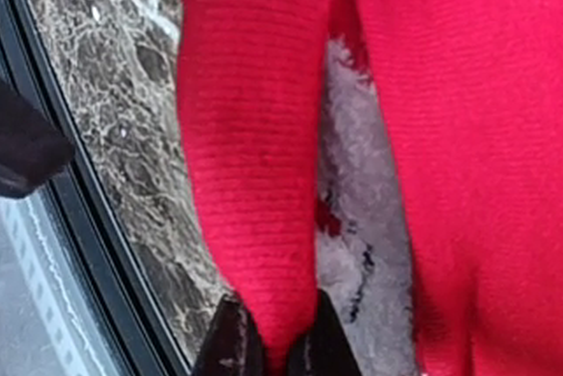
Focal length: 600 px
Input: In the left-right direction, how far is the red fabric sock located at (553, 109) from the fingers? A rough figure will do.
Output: Right by 3cm.
